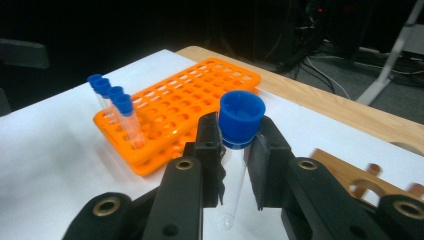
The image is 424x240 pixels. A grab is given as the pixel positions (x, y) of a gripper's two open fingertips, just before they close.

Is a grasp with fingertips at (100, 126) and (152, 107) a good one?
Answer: Yes

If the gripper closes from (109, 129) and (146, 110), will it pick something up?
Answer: Yes

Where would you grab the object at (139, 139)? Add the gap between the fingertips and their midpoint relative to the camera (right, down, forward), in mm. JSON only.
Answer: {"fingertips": [[108, 125], [143, 109]], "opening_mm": 40, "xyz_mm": [-94, -3, 240]}

